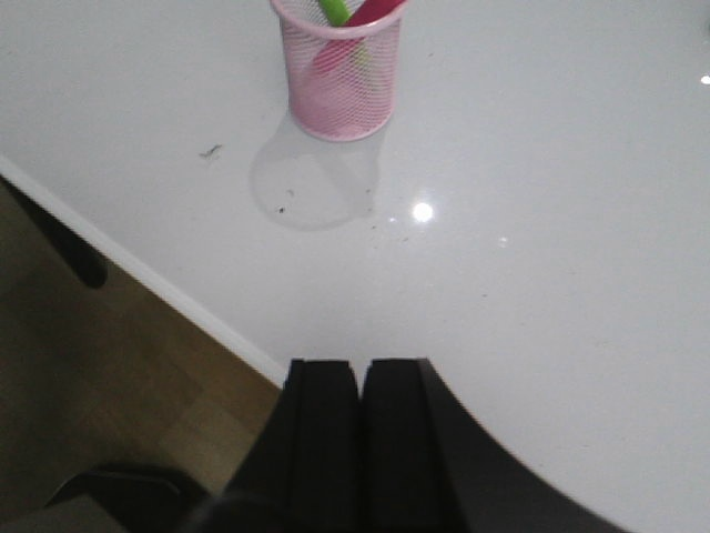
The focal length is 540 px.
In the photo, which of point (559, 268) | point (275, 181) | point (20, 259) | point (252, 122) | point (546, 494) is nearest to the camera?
point (546, 494)

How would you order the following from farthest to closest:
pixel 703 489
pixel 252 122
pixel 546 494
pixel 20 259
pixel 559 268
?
pixel 20 259
pixel 252 122
pixel 559 268
pixel 703 489
pixel 546 494

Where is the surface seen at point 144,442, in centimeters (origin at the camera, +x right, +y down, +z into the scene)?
(-39.9, 36.4, 106.2)

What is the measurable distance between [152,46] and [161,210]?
16.4 centimetres

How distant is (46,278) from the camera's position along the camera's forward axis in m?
1.231

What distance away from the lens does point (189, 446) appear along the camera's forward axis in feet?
3.470

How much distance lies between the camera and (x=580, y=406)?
0.312 meters

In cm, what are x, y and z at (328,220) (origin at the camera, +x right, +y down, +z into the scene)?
(-1.5, -2.3, 37.2)

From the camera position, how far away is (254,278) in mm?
351

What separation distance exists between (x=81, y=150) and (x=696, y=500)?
44.4 cm

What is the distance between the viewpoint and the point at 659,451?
0.300 m

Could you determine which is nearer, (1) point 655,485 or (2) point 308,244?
(1) point 655,485

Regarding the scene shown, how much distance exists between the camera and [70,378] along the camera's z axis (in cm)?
112.3

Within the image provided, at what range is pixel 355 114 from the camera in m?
0.384

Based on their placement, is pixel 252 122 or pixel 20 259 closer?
pixel 252 122

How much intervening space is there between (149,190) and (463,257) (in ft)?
0.726

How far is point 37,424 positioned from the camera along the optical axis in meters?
1.079

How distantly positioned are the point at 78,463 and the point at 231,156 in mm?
907

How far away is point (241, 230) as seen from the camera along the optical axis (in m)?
0.369

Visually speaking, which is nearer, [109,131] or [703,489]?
[703,489]

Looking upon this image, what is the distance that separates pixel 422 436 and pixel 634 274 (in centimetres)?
31.0

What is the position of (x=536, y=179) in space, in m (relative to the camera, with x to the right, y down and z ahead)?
(0.131, -0.053, 0.388)

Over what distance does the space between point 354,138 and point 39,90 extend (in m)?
0.250
